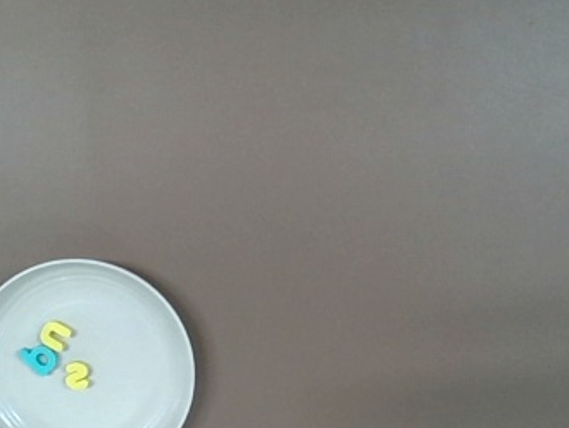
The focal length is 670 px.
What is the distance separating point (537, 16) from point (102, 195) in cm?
39.3

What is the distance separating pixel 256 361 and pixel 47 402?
0.190m

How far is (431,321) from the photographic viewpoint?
597mm

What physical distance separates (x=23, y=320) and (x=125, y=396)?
0.367 feet

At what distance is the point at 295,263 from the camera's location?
58.4cm

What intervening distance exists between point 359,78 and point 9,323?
0.366 meters

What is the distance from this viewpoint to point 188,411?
0.581 meters

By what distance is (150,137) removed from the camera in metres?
0.568

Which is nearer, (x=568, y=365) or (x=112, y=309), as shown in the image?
(x=112, y=309)

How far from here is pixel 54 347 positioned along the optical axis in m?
0.561

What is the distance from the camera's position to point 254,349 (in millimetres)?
585

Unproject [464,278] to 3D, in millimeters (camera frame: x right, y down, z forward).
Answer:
(156, 58, 597)

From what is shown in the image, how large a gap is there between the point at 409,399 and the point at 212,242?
0.225 m

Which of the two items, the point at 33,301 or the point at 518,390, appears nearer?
the point at 33,301

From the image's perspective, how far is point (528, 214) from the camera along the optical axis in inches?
23.57

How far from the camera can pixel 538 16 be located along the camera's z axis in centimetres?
59.0

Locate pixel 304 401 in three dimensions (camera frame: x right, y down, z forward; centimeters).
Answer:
(1.7, 16.8, 59.1)

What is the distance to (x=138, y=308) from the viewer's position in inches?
22.28

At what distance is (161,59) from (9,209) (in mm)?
183

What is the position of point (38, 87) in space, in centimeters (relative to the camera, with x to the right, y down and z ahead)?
(-20.8, -10.7, 55.8)

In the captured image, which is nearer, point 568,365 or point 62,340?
point 62,340
